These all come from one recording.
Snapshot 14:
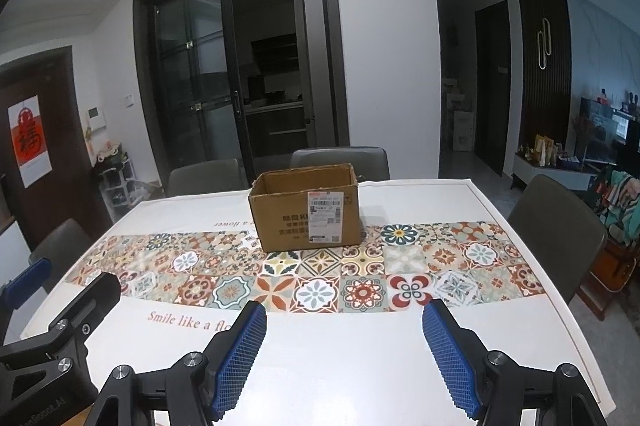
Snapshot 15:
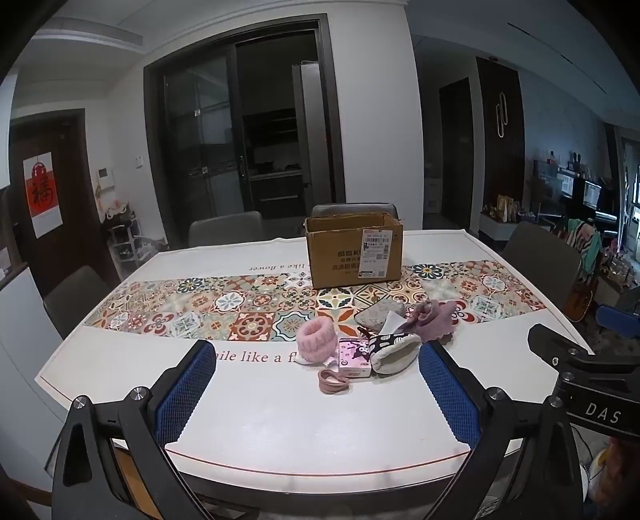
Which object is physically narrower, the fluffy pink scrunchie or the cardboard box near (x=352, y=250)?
The fluffy pink scrunchie
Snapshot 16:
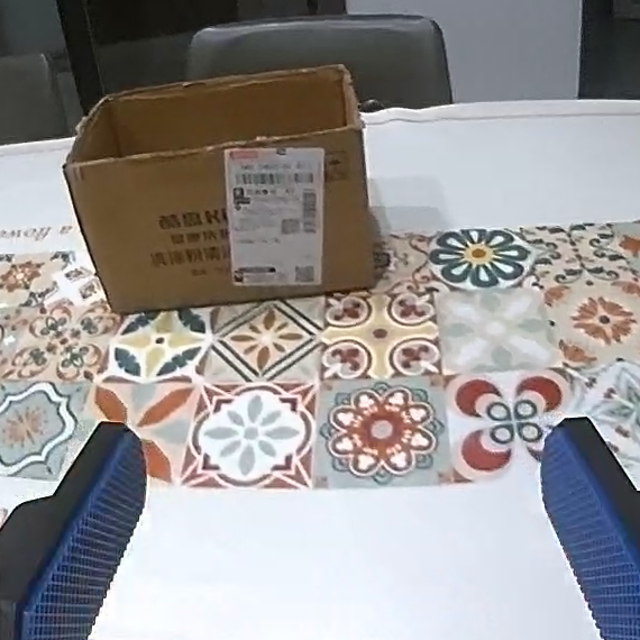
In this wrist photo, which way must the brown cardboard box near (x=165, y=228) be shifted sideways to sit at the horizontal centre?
Right
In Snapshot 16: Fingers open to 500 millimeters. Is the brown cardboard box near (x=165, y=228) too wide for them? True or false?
False
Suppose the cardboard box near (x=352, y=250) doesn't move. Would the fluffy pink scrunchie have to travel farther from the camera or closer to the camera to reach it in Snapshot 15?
Farther
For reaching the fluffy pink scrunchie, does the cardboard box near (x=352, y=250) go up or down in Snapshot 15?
Down
